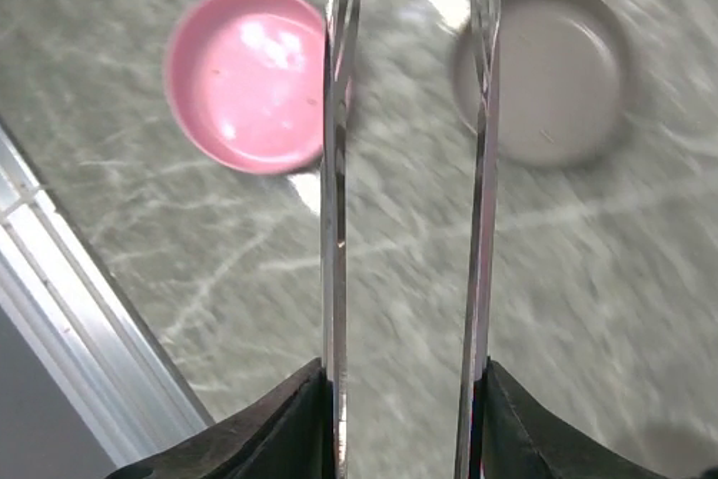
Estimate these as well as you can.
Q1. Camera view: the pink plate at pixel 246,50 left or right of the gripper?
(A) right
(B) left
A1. B

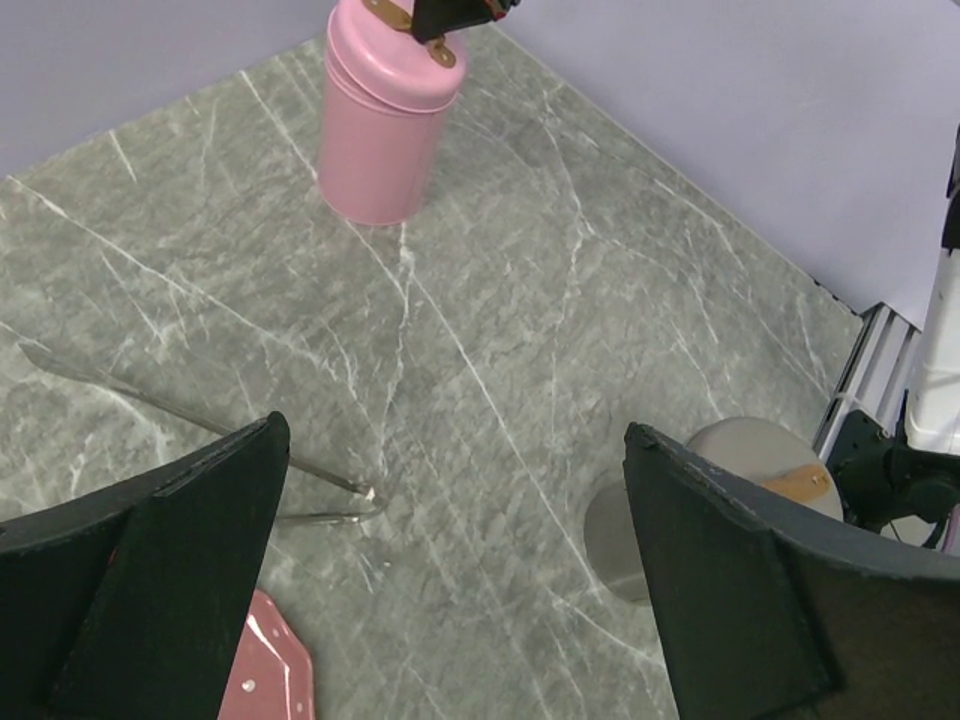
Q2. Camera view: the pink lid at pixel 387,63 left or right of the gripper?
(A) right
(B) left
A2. B

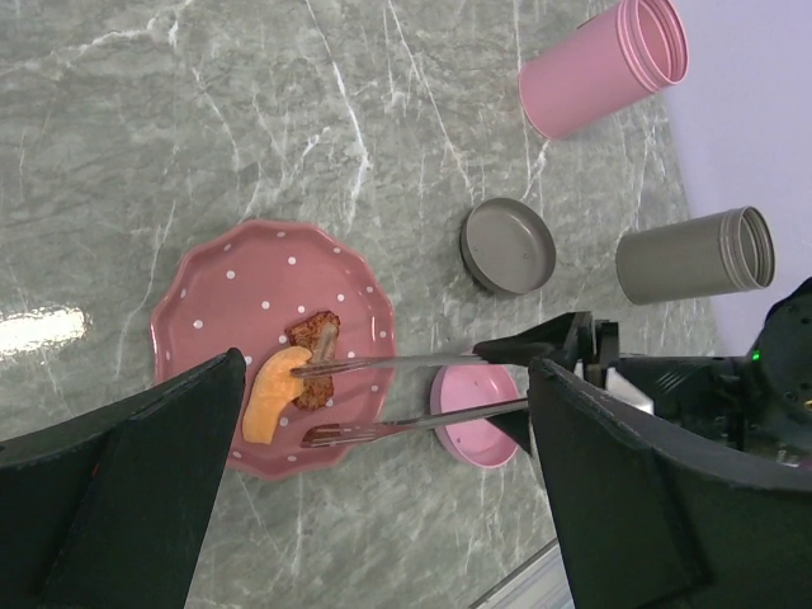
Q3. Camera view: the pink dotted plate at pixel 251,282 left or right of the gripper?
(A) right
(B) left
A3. B

